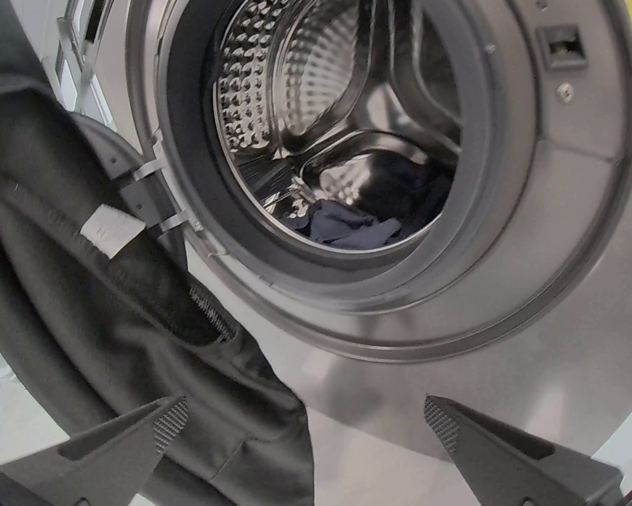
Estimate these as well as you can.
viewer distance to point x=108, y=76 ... 254 millimetres.
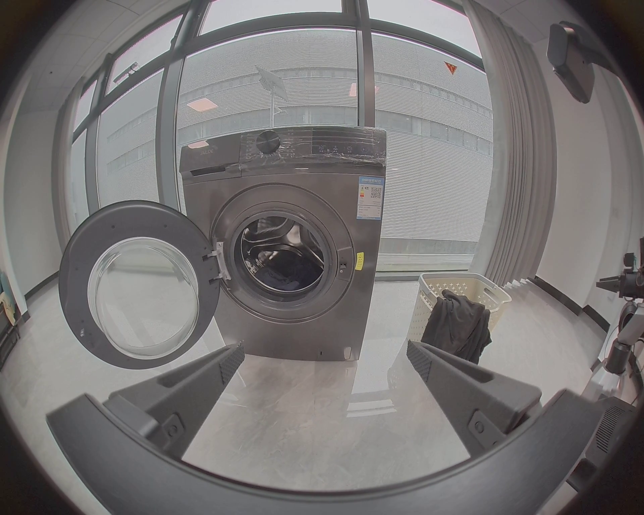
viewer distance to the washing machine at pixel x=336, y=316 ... 567 millimetres.
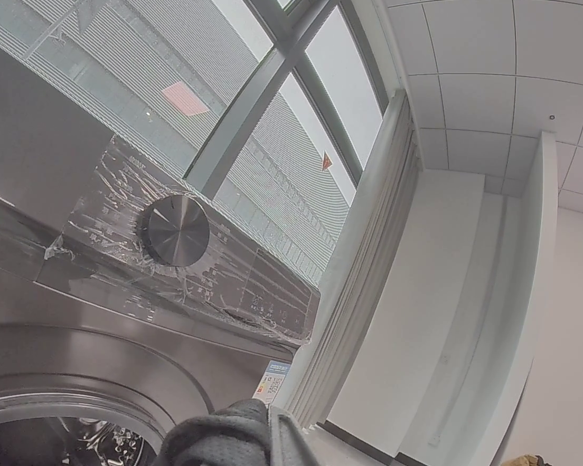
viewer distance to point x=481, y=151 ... 2306 millimetres.
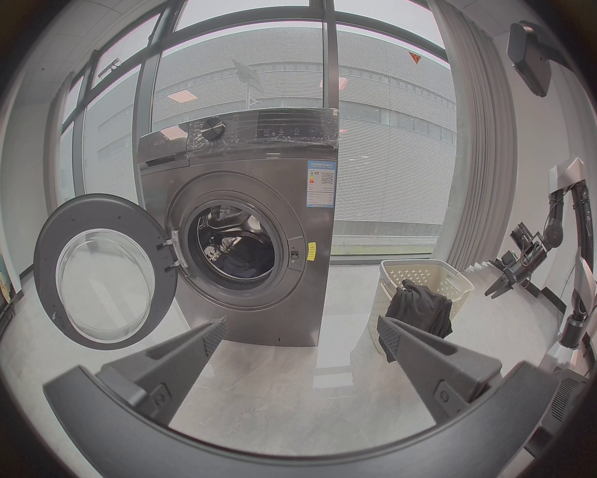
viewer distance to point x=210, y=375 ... 458 millimetres.
